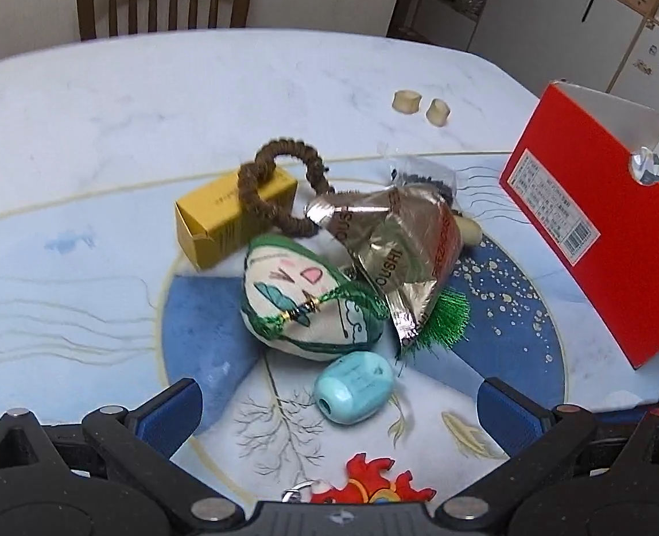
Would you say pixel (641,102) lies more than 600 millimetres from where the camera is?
yes
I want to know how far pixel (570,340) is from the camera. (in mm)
260 millimetres, roughly.
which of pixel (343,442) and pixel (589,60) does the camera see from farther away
Pixel (589,60) is more distant.
